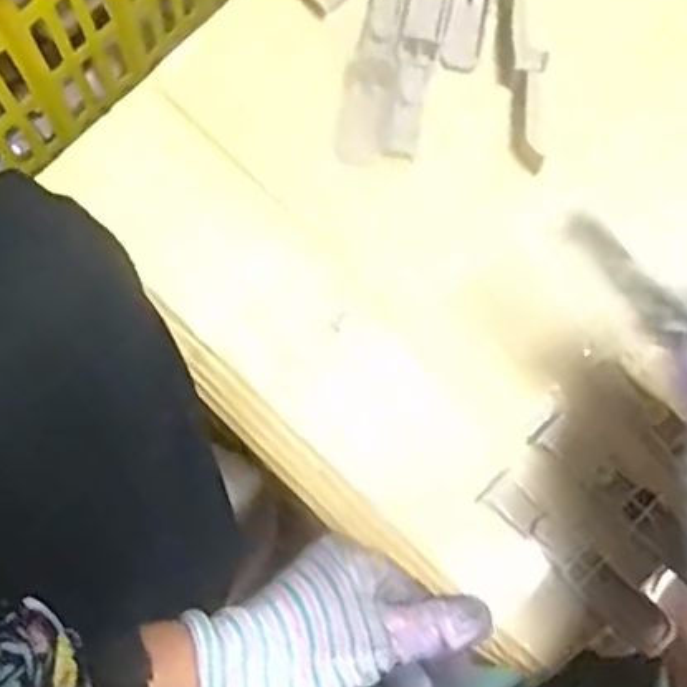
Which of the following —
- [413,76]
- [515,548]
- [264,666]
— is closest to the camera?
[264,666]

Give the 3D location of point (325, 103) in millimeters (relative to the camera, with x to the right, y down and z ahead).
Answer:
(-9, -118, 475)

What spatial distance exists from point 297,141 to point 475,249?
103 mm

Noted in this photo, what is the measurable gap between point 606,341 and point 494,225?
7.7 centimetres

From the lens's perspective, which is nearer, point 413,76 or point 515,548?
point 515,548

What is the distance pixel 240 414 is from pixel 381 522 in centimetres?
8.4

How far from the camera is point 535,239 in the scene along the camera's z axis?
1.504ft

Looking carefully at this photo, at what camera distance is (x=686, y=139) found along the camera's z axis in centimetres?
47.5

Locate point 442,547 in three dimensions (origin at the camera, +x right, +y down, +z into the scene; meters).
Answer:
(0.046, 0.094, 0.429)

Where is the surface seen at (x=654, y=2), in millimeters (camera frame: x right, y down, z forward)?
(157, -172, 494)

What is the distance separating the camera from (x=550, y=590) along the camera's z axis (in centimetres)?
41.0

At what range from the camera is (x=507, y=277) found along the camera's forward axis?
0.457 m

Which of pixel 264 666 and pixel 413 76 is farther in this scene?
pixel 413 76

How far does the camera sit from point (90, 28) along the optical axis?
0.579 metres

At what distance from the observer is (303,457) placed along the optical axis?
0.447 metres

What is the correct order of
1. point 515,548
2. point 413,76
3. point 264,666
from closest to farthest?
point 264,666, point 515,548, point 413,76

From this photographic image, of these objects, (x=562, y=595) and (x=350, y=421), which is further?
(x=350, y=421)

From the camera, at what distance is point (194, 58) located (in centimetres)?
48.5

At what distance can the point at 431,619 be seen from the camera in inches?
15.82

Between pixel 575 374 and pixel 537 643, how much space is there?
4.91 inches

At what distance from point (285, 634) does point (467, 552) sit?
95 millimetres

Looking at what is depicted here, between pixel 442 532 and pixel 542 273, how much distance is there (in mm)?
132

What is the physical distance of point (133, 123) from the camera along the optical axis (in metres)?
0.477
